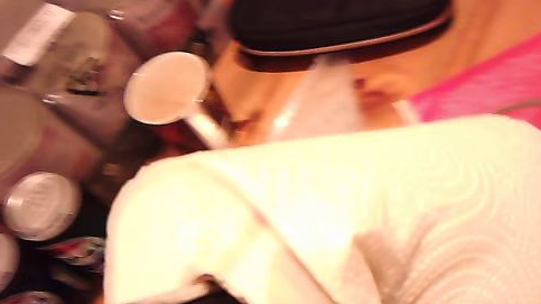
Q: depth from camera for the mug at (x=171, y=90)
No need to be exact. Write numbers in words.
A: Four hundred seventy-eight millimetres.
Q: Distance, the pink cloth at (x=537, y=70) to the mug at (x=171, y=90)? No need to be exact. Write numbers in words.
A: Three hundred thirty-eight millimetres.
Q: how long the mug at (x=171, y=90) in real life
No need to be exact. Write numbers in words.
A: Ninety-four millimetres.
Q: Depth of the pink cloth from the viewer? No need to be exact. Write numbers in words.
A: Four hundred sixty-four millimetres.
